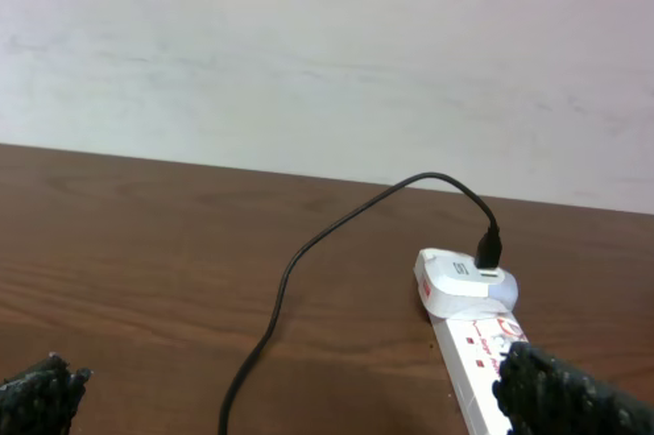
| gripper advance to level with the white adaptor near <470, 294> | 0.20 meters. |
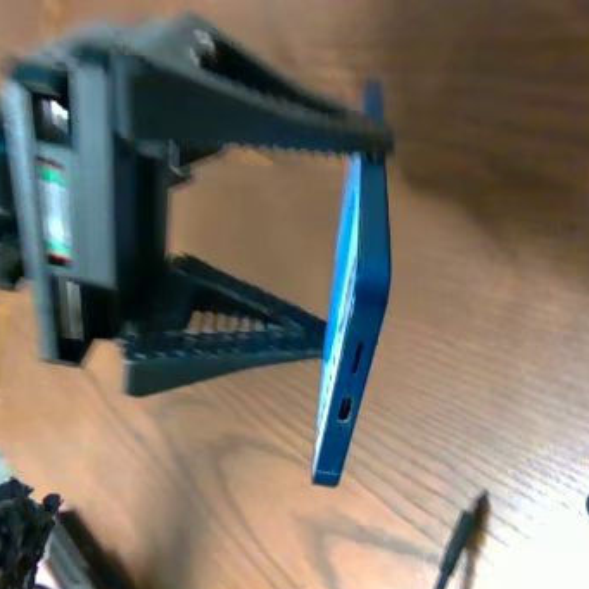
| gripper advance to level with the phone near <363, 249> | 0.05 meters. |
